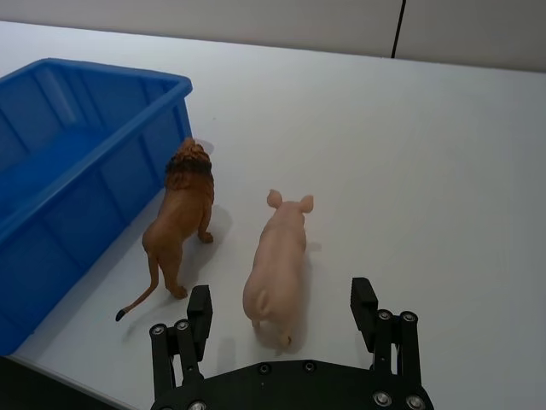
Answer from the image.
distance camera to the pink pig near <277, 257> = 188 millimeters
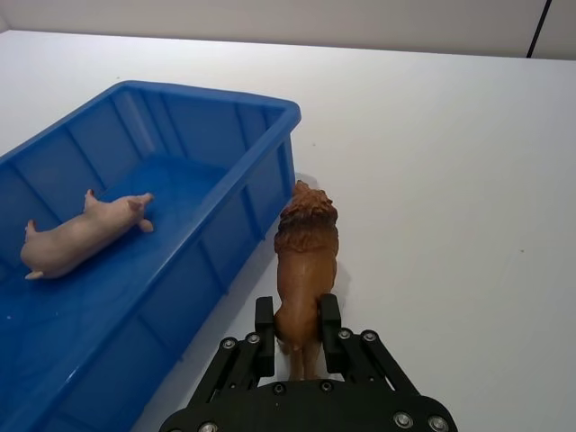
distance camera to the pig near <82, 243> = 249 millimeters
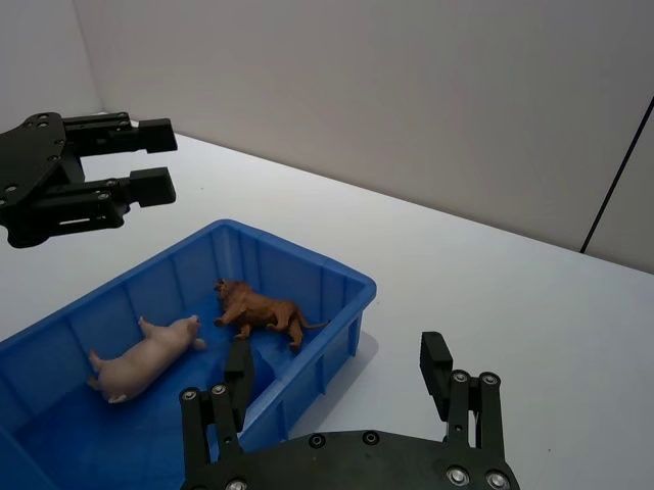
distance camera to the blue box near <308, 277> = 362 millimeters
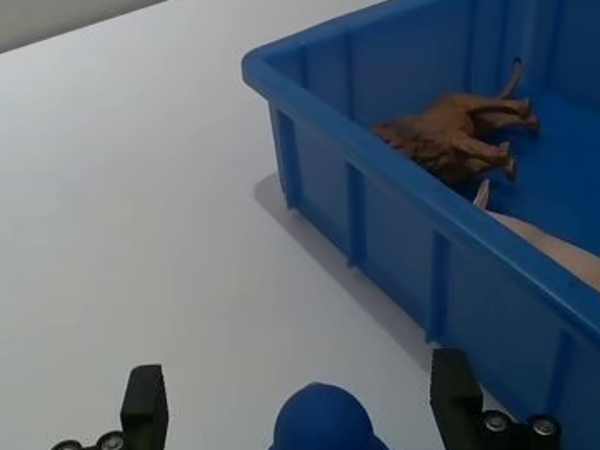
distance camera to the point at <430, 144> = 271 millimeters
